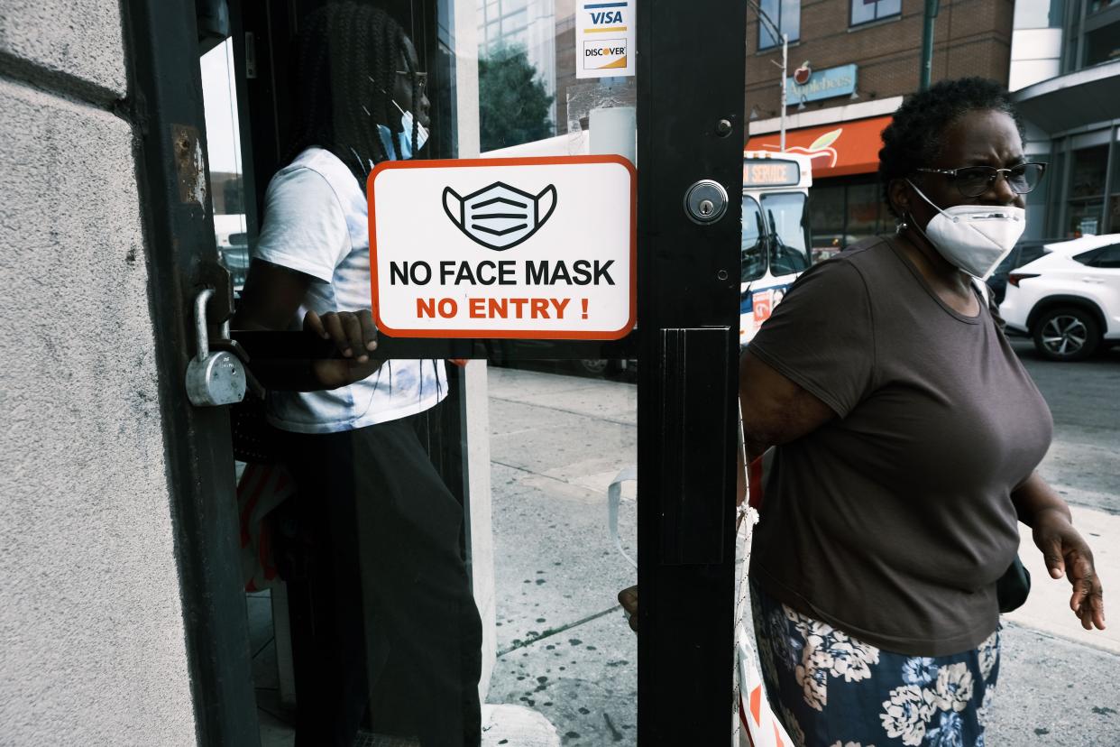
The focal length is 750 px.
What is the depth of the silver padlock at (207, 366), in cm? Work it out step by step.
Edges: (210, 288), (210, 407)
Actual size: about 17.0 cm
Apparent size = 407 - 288 = 119 px
Distance from the camera = focal length * actual size / apparent size = 750 * 17.0 / 119 = 107.1 cm
